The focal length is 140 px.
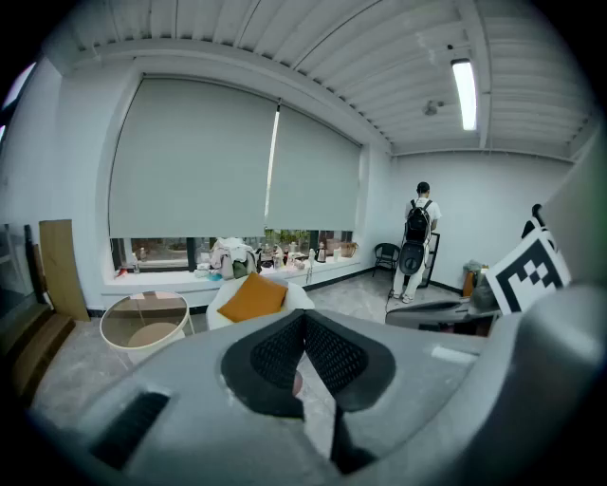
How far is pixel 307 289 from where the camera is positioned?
205.5cm

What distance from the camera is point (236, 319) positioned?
92.5 cm

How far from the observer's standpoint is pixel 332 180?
218.8 centimetres

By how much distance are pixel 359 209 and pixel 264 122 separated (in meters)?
2.158

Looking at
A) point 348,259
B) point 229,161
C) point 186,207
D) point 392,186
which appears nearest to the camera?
point 186,207

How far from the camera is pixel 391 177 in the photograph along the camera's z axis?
2988mm

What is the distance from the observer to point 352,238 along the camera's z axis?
2.816m

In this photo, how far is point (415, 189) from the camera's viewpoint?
8.599 feet

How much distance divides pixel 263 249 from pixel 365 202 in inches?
79.81

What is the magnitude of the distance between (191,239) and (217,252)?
320 mm

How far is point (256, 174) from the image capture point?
1521 millimetres

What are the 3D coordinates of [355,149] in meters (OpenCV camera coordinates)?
(0.976, -1.734, 2.390)

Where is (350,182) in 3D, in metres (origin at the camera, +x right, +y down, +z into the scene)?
(0.848, -1.051, 2.454)

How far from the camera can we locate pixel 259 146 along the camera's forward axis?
1461 millimetres

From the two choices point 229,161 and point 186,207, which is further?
point 229,161

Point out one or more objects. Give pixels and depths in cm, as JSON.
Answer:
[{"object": "backpack", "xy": [416, 236], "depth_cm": 163.4}]

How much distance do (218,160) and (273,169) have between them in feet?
2.100

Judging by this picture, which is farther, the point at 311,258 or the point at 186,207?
the point at 311,258
